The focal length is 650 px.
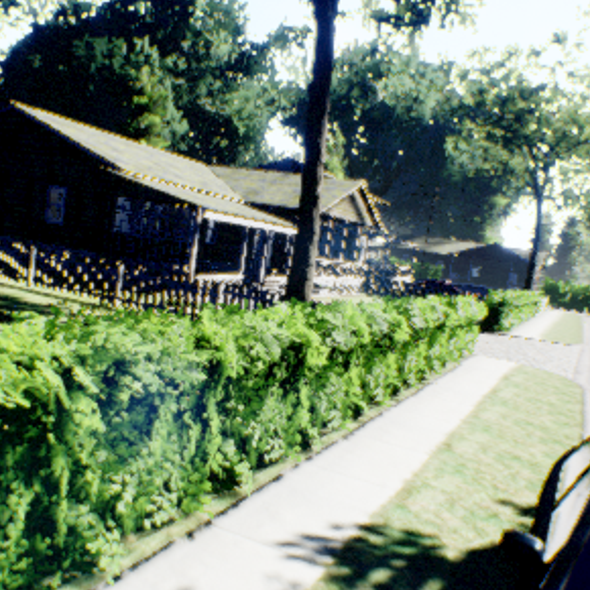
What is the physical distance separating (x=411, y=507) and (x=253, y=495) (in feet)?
5.63

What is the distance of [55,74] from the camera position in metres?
63.6

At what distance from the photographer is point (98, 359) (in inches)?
166

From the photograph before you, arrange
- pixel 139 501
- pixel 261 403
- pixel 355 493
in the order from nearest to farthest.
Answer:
pixel 139 501 → pixel 261 403 → pixel 355 493

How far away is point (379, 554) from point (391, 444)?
3.56 m

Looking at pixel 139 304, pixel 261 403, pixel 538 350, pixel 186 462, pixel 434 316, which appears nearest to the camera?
pixel 186 462

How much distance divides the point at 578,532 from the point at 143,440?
3.09 metres

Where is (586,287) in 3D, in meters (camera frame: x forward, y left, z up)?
(75.64, -32.97, 0.58)

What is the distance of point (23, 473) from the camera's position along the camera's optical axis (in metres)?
3.87

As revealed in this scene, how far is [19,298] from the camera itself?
1810 cm

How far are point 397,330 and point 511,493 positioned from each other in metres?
4.13

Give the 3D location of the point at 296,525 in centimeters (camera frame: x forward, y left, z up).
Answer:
(593, 0, -215)

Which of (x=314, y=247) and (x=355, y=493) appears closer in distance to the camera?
(x=355, y=493)

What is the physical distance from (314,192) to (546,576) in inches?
573

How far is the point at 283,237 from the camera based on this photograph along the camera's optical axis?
42.6 meters

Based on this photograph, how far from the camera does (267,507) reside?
6.24m

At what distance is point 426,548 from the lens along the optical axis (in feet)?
19.4

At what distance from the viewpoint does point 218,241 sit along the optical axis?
3509 cm

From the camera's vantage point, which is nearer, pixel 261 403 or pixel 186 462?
pixel 186 462

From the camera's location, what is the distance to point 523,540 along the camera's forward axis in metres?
3.60

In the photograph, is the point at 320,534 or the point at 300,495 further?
the point at 300,495

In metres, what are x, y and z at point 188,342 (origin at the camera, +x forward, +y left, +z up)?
(5.06, 0.85, -0.39)

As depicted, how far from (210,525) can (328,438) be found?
11.4 ft
